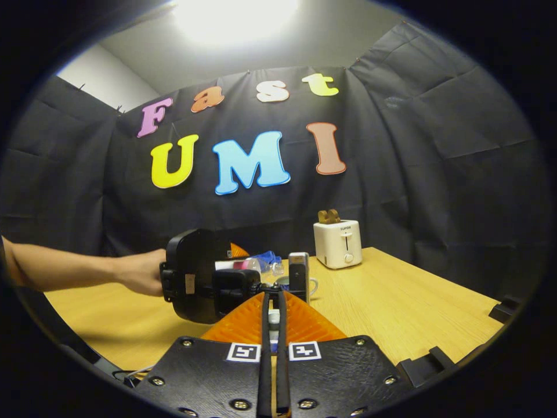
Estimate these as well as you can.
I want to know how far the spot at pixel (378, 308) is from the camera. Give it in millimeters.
I'd say 268 mm.
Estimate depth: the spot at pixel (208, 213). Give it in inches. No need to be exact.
The depth is 32 in.
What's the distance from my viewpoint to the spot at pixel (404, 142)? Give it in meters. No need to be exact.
Around 0.68 m.
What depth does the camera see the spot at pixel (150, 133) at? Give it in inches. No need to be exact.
Depth: 34 in.
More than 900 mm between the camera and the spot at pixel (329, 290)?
no
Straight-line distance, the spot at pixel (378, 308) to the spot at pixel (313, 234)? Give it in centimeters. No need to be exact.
About 54 cm.
